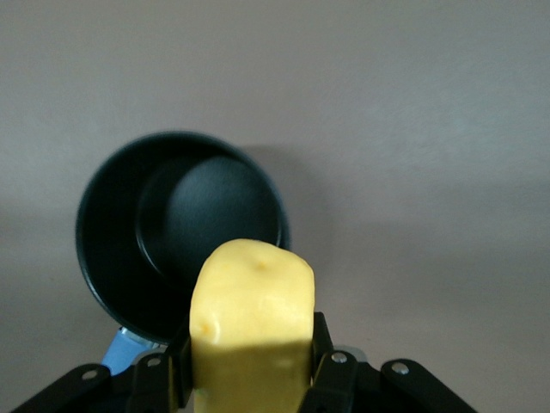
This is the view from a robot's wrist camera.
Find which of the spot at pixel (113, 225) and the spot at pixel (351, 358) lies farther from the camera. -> The spot at pixel (113, 225)
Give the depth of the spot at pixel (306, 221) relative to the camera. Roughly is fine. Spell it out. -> Thirty-three centimetres
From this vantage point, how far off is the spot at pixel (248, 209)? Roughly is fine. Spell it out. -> Thirty-three centimetres
